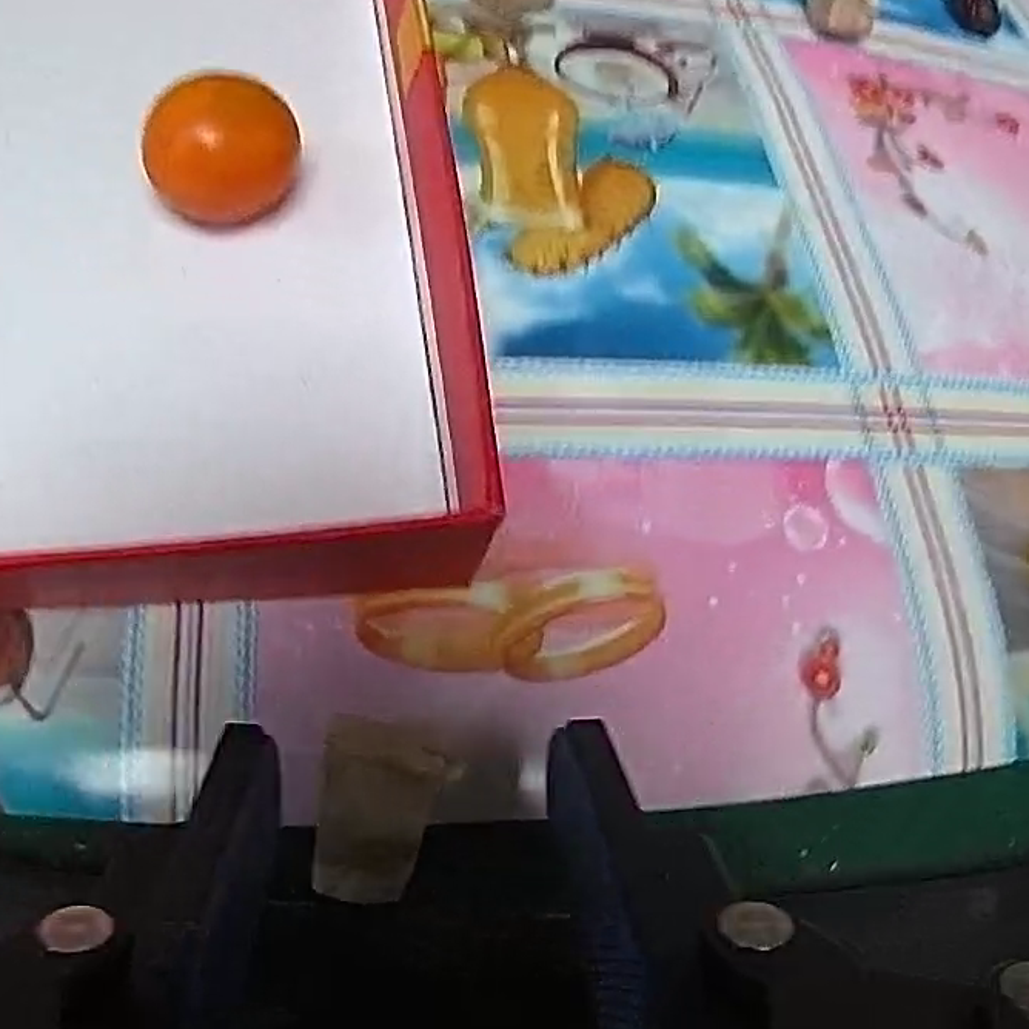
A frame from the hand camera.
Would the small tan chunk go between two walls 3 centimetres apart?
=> yes
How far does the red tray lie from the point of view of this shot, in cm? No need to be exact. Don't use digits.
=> eighteen centimetres
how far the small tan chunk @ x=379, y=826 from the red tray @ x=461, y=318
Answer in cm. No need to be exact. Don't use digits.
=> ten centimetres
